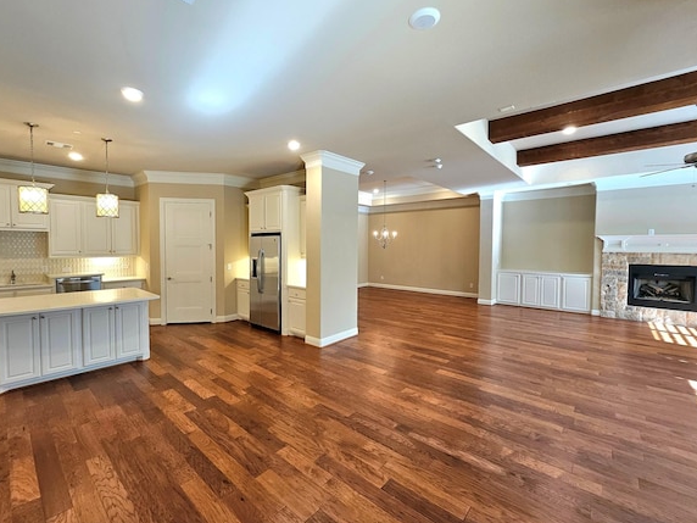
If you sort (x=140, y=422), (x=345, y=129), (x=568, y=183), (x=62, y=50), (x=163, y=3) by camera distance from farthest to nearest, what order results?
(x=568, y=183)
(x=345, y=129)
(x=140, y=422)
(x=62, y=50)
(x=163, y=3)

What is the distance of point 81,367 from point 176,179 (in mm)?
3459

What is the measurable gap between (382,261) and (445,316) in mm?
4684

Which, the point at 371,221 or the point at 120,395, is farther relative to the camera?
the point at 371,221

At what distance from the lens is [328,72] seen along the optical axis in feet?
7.95

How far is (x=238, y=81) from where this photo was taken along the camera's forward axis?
2.55m

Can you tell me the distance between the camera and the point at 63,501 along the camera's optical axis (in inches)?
72.9

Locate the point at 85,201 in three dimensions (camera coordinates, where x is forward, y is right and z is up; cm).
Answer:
(535, -448, 102)

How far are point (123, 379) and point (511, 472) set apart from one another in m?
3.79

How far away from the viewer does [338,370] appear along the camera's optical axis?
154 inches

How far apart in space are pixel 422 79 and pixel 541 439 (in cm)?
298

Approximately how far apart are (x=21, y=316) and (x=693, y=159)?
7.48 meters

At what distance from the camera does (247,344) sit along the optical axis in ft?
15.8

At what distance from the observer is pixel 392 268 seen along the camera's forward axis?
439 inches

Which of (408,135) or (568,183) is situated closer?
(408,135)

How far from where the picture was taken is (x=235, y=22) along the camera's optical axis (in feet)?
6.16

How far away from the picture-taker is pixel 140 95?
2.77m

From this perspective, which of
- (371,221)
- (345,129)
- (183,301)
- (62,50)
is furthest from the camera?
(371,221)

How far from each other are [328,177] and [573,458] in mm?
3943

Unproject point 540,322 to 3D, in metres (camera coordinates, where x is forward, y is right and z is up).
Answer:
(6.50, 3.70, -1.17)

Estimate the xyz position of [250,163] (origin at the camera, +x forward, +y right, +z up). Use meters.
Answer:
(5.15, -1.59, 1.57)

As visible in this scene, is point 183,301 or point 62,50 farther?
point 183,301

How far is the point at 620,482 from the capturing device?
218cm
